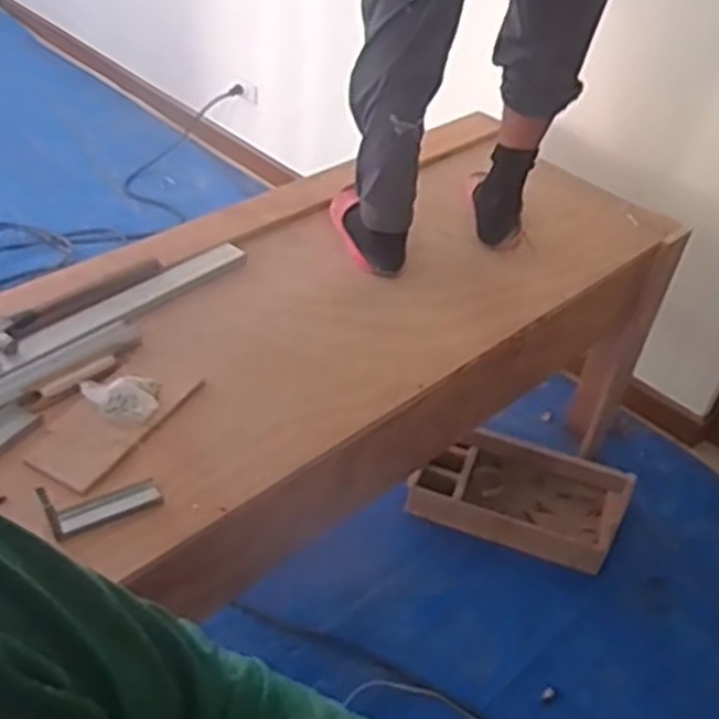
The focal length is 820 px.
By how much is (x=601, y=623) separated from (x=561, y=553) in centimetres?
19.0

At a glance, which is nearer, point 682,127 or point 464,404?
point 464,404

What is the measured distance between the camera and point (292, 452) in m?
1.173

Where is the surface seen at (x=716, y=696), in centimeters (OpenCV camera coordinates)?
(75.8, 71.6, 173.5)

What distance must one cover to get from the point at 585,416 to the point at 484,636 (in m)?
0.676

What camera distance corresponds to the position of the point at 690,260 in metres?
1.918

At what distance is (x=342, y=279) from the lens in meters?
1.504

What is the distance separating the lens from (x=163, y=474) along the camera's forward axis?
3.635ft

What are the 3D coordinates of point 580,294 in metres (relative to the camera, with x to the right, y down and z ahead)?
(0.415, -0.121, 1.534)

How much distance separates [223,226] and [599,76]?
97.2cm

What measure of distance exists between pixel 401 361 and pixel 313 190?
1.559 ft

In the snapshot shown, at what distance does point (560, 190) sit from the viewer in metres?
1.793

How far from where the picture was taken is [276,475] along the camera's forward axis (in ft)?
3.736

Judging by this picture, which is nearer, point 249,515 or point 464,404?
point 249,515

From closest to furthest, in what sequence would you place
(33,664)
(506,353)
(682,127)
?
(33,664) → (506,353) → (682,127)

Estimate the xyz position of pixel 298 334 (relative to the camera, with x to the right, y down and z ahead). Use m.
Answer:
(-0.104, -0.042, 1.382)

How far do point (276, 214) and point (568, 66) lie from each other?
0.594 m

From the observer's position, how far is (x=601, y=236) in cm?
166.1

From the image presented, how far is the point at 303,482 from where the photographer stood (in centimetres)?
117.6

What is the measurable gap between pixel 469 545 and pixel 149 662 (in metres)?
1.714

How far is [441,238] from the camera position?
5.398ft

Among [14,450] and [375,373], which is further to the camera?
[375,373]

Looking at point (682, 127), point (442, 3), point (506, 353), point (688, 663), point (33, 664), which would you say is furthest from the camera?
point (682, 127)
